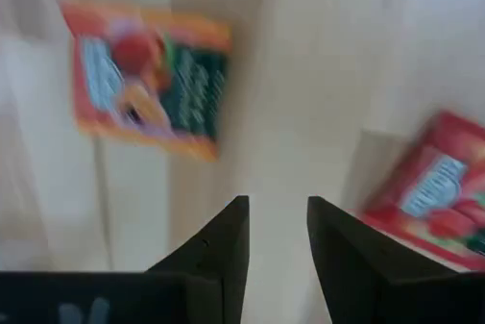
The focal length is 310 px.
<question>What is the lateral distance, with direction, from the gripper tips to the strawberry tea sachet at (x=464, y=200)? A rough figure will do. Tell me briefly.</question>
<answer>8 cm to the right.</answer>
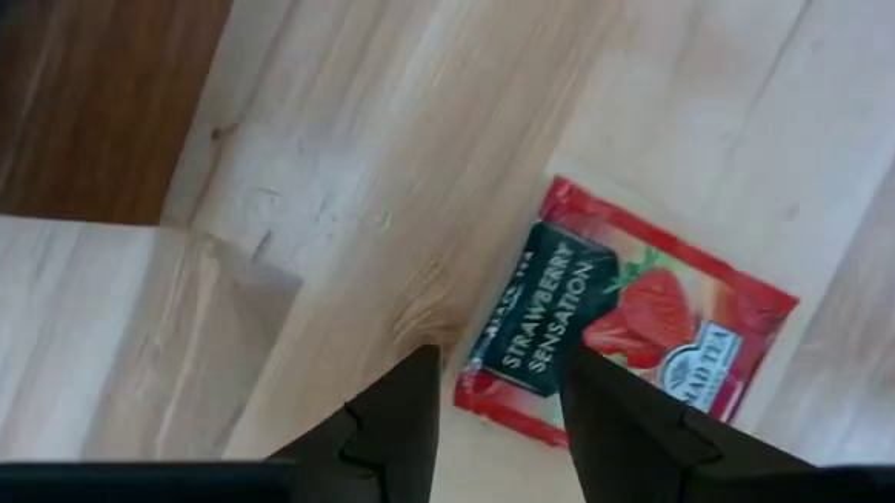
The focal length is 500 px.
<question>What is the lateral distance, with direction, from the gripper tips to the strawberry tea sachet? A rough figure will do. Tell me briefly.</question>
<answer>3 cm to the right.</answer>
